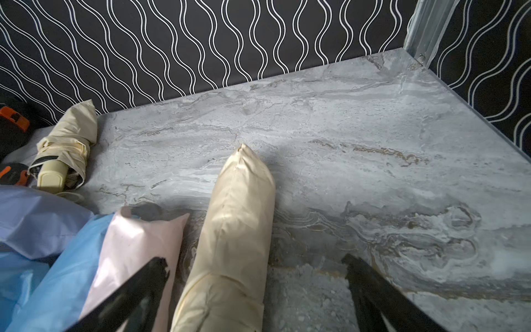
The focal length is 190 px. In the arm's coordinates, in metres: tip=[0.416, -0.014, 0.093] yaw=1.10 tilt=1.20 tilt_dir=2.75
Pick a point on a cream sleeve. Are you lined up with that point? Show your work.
Cream sleeve: at (241, 206)
Where the gripper would land, going straight down: (278, 297)
Error right in the picture ≈ -0.020 m
Error up in the picture ≈ 0.050 m
Picture right, in the arm's axes = (cos(yaw), sin(yaw)) = (cos(1.10), sin(1.10)) = (0.454, 0.891)
Picture up, in the arm's axes = (-sin(yaw), cos(yaw)) = (-0.891, 0.454)
Move = error right × picture right + error up × picture up = -0.020 × (0.454, 0.891) + 0.050 × (-0.891, 0.454) = (-0.054, 0.005) m
Goal = tip + move = (0.416, -0.014) + (-0.054, 0.005) = (0.362, -0.009) m
Distance to move = √((-0.054)² + 0.005²) = 0.054 m
Lined up (within 0.02 m)? 0.054 ≥ 0.02, so no
